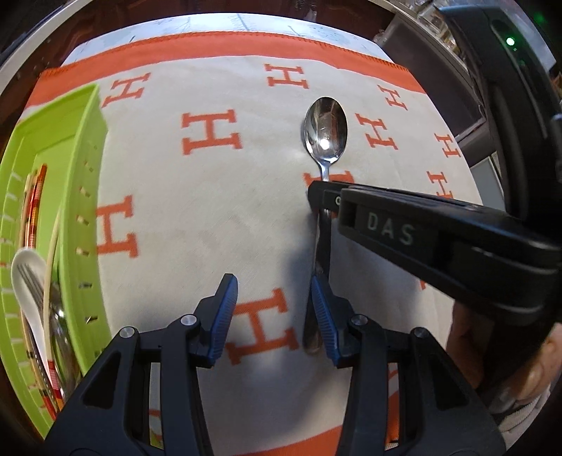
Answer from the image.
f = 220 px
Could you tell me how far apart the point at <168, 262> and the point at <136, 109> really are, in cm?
14.3 centimeters
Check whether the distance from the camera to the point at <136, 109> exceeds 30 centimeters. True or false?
False
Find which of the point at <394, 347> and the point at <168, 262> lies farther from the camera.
The point at <168, 262>
